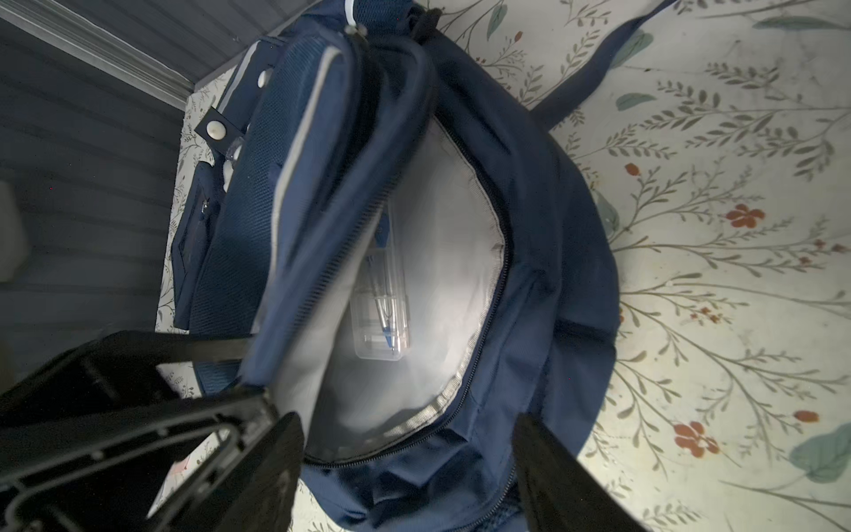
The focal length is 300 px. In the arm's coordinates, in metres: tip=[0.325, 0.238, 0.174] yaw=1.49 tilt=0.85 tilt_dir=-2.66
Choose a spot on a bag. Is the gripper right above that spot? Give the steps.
Bag: at (486, 368)
Spot straight below the gripper: (490, 384)
Offset right in the picture: about -0.004 m
Offset up in the picture: about 0.008 m
Picture right, in the arm's axes = (cos(yaw), sin(yaw)) = (cos(1.49), sin(1.49)) = (0.081, 0.997)
Picture up, in the arm's axes = (-sin(yaw), cos(yaw)) = (-0.997, 0.081)
Move = offset right * picture right + offset up * picture up = -0.004 * (0.081, 0.997) + 0.008 * (-0.997, 0.081) = (-0.008, -0.003) m
Target = tip + move = (0.325, 0.238) + (-0.008, -0.003) = (0.317, 0.235) m
Length of the move = sqrt((-0.008)^2 + (-0.003)^2) = 0.009 m
Lined up (within 0.02 m)? 0.009 < 0.02, so yes
